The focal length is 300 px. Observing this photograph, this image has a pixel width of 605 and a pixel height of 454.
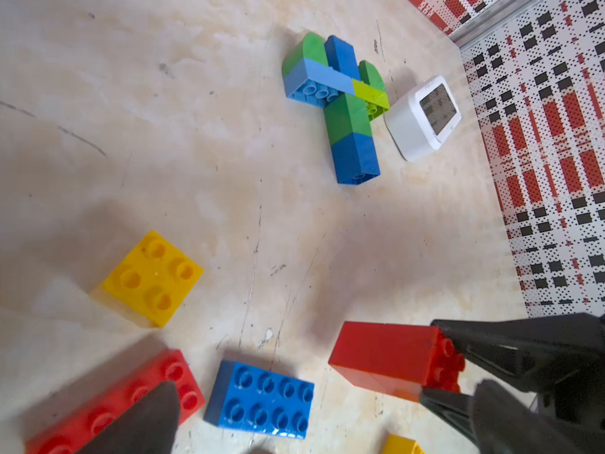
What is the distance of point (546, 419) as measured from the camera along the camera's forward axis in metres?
0.137

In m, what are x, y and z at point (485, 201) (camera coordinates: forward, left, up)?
(0.578, -0.364, 0.047)

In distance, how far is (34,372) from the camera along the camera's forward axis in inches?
5.71

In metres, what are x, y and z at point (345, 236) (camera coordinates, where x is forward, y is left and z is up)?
(0.294, -0.043, -0.009)

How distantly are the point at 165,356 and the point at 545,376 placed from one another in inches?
8.13

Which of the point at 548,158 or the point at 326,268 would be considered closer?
the point at 326,268

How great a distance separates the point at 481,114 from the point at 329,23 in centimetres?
51.9

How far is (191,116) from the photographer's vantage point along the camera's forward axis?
22.0 centimetres

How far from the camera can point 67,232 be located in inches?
6.42

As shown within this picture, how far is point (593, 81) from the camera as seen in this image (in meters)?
0.544

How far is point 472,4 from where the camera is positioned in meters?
0.640

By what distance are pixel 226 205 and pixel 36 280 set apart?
10.7cm

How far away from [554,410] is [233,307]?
0.198 metres

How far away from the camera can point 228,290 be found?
209 mm

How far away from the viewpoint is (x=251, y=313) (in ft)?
0.709

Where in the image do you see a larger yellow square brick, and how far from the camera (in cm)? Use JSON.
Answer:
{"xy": [152, 279], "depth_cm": 14.6}

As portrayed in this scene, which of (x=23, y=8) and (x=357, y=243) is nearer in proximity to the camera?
(x=23, y=8)

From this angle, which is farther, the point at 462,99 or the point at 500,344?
the point at 462,99
